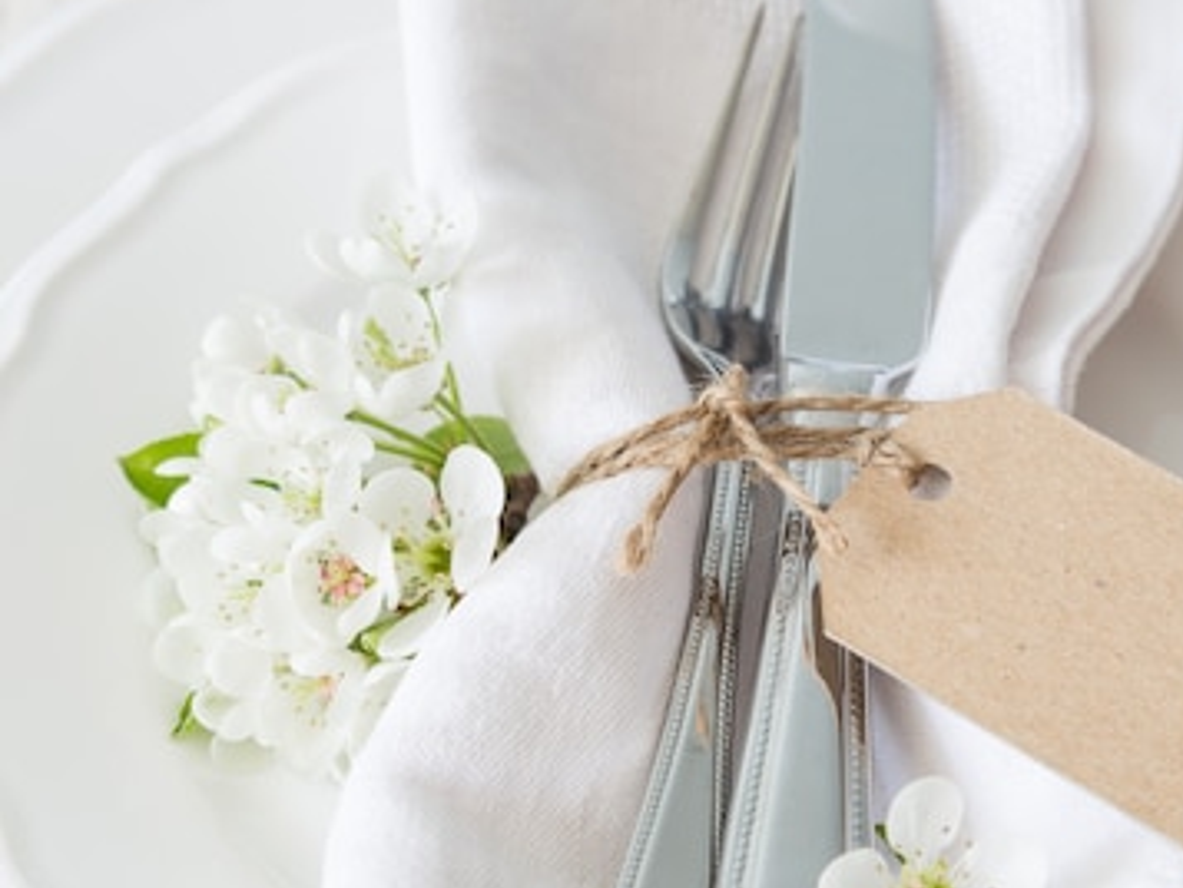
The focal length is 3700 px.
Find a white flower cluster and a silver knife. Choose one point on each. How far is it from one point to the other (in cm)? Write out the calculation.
White flower cluster: at (323, 501), depth ≈ 60.7 cm
Silver knife: at (833, 359), depth ≈ 63.4 cm
Offset across the image ≈ 8.8 cm
Depth offset = 63.4 − 60.7 = 2.7 cm
Straight-line distance = √(offset across the image² + depth offset²) = √(8.8² + 2.7²) = 9.2 cm
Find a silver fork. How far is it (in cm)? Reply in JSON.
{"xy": [704, 680], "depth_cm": 60.5}
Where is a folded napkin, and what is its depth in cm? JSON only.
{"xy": [591, 651], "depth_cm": 59.4}
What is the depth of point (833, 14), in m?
0.695
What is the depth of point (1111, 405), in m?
0.683
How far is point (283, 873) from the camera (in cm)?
61.2
